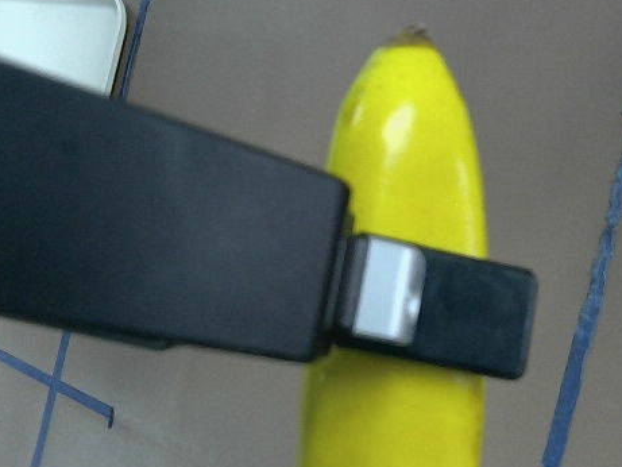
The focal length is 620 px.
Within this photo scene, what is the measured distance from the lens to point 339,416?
121mm

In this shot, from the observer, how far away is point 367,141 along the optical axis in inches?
4.99

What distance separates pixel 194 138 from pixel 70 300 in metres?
0.03

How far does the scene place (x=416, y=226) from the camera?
123mm

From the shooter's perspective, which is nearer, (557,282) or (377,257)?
(377,257)

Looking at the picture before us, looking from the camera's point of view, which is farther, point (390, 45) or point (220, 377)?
point (220, 377)

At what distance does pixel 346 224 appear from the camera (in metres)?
0.11

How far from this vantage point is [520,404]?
356 millimetres

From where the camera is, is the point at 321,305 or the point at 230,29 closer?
the point at 321,305

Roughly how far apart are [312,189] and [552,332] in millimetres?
294

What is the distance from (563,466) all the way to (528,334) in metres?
0.27

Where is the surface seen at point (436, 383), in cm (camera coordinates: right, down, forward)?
(2.4, 2.9, 11.8)

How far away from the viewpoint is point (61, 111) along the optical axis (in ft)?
0.26

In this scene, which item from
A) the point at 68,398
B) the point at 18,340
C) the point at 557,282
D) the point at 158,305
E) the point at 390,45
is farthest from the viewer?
the point at 18,340

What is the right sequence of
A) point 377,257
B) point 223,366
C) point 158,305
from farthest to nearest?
point 223,366 → point 377,257 → point 158,305

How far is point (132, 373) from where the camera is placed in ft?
1.65

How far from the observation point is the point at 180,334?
0.09m

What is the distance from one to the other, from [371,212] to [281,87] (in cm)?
35.4

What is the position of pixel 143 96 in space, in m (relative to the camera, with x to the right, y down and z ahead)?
(-0.141, -0.116, 0.528)

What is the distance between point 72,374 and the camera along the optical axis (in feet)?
1.76

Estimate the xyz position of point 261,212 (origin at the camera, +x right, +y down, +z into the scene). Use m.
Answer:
(-0.007, -0.003, 0.093)

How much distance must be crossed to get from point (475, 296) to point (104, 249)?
0.07 metres

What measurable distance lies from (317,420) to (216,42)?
1.381 ft
